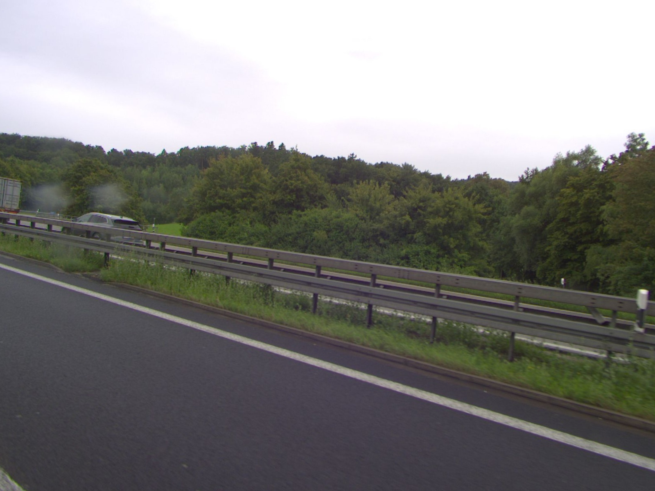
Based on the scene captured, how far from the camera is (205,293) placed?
9.43 meters

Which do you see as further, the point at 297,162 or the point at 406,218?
the point at 297,162

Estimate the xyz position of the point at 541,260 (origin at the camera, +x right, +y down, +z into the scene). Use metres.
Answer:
(20.88, 1.41, 38.22)

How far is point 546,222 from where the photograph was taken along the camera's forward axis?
42.5 metres

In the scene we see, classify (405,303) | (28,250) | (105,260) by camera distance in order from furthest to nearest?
(28,250) > (105,260) > (405,303)

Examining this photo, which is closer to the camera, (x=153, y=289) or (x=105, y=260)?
(x=153, y=289)

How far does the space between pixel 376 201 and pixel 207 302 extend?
75.9ft

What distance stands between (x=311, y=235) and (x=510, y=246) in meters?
30.3

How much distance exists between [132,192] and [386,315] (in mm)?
65396

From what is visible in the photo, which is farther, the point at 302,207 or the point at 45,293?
the point at 302,207

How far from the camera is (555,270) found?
3520 cm

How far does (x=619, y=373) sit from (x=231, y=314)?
6645 millimetres

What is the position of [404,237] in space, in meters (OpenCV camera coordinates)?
(5.29, -0.55, 27.33)

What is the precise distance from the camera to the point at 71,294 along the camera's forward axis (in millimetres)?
8382

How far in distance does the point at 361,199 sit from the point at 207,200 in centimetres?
1515

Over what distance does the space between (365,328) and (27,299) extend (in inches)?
234

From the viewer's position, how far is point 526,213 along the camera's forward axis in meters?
39.2

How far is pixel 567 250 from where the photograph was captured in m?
34.2

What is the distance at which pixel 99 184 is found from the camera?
53.8 m

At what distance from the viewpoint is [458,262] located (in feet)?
81.5

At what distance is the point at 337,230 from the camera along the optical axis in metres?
28.7

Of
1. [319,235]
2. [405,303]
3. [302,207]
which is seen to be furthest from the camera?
[302,207]

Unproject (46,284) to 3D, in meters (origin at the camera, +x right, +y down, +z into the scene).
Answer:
(-6.10, 0.84, 9.17)
